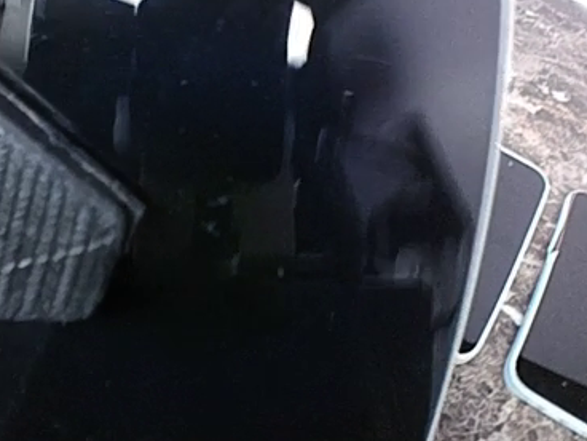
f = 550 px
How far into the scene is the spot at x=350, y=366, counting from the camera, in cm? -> 7.0 centimetres.
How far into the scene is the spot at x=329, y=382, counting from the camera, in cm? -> 7.0 centimetres.
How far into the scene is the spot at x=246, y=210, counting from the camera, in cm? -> 6.4 centimetres.
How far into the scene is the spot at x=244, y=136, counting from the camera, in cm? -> 6.2 centimetres.
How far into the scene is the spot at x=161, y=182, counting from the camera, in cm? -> 6.2 centimetres.
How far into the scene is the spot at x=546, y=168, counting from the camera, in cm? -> 36.1 centimetres.
